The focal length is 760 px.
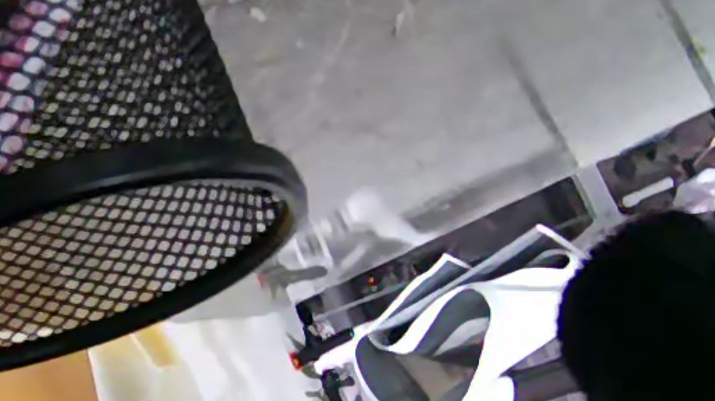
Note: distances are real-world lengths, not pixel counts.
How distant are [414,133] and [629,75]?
15.4cm

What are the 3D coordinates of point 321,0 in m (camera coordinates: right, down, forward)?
(-0.014, -0.068, 0.274)

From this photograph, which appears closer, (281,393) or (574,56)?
(574,56)

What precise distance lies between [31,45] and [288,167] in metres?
0.043

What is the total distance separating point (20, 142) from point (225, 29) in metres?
0.173

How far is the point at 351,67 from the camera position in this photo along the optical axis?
0.339 metres

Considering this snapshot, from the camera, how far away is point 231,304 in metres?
0.737

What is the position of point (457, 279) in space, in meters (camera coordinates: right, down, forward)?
(0.199, 0.171, 1.700)

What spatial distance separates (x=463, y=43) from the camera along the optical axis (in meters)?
0.370

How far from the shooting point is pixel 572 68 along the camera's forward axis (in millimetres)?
473

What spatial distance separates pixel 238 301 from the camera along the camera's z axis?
0.735 m

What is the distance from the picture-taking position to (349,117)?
0.395 m

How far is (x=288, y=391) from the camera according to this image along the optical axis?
803 millimetres

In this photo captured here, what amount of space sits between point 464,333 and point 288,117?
4.838 ft

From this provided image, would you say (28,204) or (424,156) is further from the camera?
(424,156)

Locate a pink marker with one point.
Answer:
[7, 118]

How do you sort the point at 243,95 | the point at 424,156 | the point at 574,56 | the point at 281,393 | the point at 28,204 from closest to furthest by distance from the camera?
the point at 28,204 → the point at 243,95 → the point at 574,56 → the point at 424,156 → the point at 281,393

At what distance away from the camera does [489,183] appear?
0.676 metres
